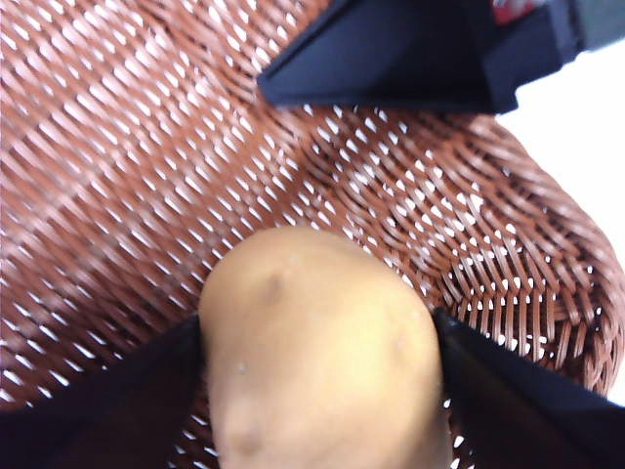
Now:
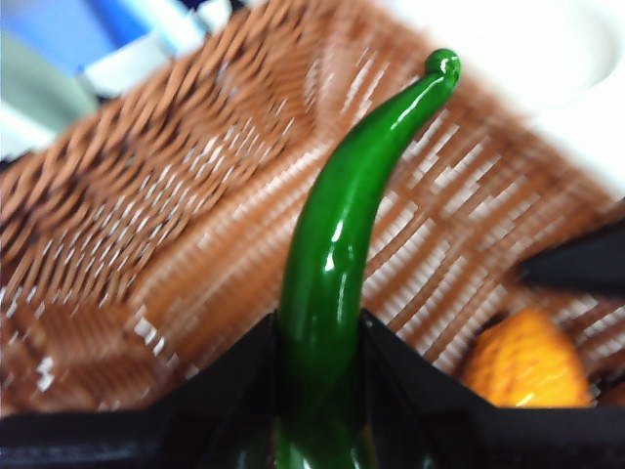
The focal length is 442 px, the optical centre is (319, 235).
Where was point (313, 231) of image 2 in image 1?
moved
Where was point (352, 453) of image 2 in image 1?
moved
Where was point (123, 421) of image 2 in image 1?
on the gripper
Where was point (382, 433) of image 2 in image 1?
on the gripper
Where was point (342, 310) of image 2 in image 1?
moved
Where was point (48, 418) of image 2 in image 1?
on the gripper
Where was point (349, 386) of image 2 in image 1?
moved
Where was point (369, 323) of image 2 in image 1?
on the gripper
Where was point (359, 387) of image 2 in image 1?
on the gripper
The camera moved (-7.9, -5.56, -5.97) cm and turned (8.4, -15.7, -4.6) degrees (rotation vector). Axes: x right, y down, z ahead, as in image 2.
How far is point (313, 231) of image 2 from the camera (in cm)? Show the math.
Same point in image 1: it moved, so can't triangulate
Depth by eye ≈ 11.1 cm
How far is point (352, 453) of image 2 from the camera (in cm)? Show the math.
Same point in image 1: it moved, so can't triangulate
Depth by eye ≈ 10.5 cm
